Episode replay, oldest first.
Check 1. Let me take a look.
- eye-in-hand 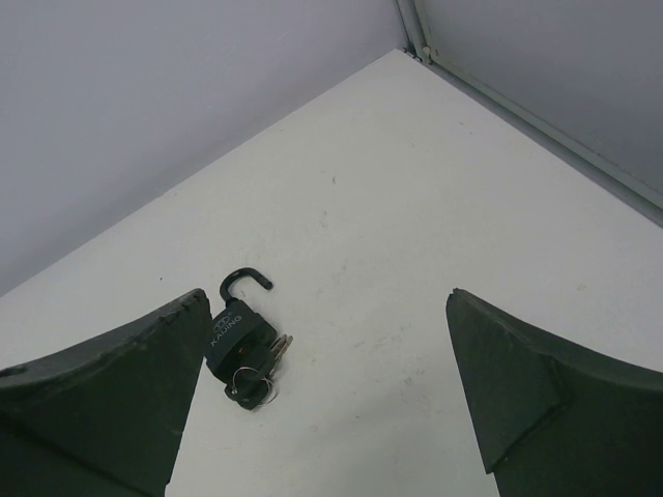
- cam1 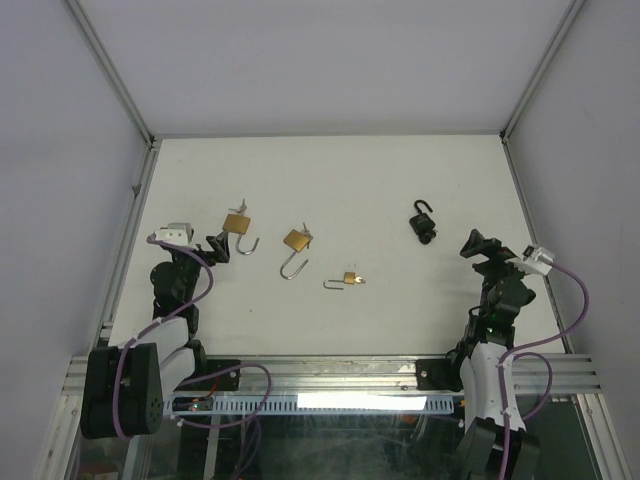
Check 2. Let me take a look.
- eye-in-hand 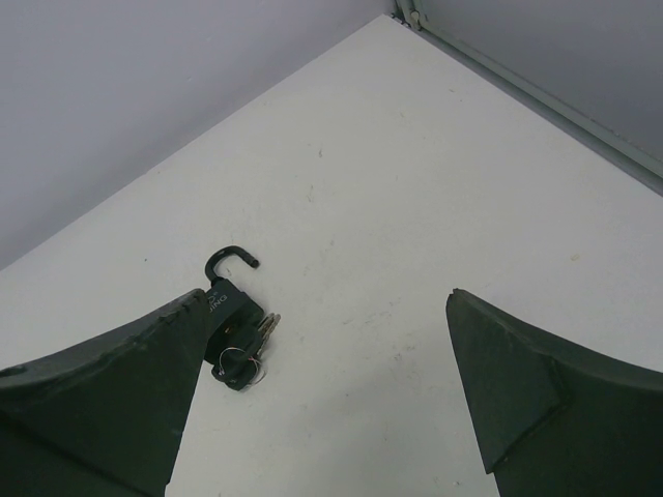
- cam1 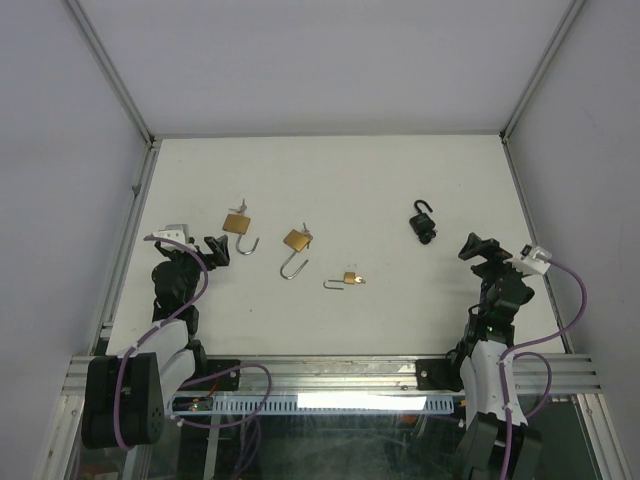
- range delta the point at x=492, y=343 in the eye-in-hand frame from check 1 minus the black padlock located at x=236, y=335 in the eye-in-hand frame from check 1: -202 mm
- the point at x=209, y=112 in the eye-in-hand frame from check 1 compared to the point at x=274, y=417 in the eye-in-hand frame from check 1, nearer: The point at x=274, y=417 in the eye-in-hand frame from check 1
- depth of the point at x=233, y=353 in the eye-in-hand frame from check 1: 306 mm
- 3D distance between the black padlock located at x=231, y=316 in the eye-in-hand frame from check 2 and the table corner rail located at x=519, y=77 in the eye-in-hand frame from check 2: 363 mm
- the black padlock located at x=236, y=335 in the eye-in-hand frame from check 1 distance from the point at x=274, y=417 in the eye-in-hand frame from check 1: 67 mm
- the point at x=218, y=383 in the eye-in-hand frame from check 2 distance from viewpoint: 305 mm
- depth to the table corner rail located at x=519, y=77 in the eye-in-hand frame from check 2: 405 mm
